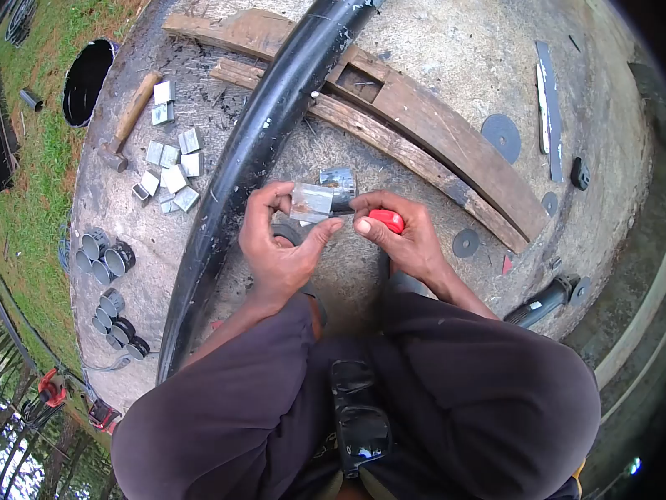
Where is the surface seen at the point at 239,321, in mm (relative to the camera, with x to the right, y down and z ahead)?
(-112, 87, 288)

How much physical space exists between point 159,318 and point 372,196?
584 mm

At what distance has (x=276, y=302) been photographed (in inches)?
11.03

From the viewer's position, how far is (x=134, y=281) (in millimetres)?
476

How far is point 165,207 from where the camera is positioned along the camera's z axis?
1.290ft

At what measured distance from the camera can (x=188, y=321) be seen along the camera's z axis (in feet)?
1.27

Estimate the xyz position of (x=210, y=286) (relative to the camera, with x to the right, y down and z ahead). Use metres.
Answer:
(-0.192, 0.058, 0.370)

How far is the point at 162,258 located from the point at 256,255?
354mm

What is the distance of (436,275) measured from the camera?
10.90 inches

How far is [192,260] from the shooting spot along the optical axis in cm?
33.2

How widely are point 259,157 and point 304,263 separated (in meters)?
0.14

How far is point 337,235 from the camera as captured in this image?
17.72 inches

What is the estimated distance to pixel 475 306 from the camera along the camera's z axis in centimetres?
28.4

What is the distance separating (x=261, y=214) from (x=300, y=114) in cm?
13.8

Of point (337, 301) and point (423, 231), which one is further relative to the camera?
point (337, 301)

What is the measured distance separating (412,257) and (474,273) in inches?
12.20

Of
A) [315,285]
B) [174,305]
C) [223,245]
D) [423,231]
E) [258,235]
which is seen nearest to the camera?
[258,235]

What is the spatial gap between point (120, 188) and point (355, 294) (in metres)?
0.54

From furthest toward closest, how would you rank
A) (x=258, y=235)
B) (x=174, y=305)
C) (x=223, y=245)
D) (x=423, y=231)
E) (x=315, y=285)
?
(x=315, y=285) → (x=174, y=305) → (x=223, y=245) → (x=423, y=231) → (x=258, y=235)

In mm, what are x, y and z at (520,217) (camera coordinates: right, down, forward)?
(340, -58, 367)

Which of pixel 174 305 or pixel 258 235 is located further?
pixel 174 305

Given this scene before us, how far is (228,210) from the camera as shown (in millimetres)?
303

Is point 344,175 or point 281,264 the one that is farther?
point 344,175
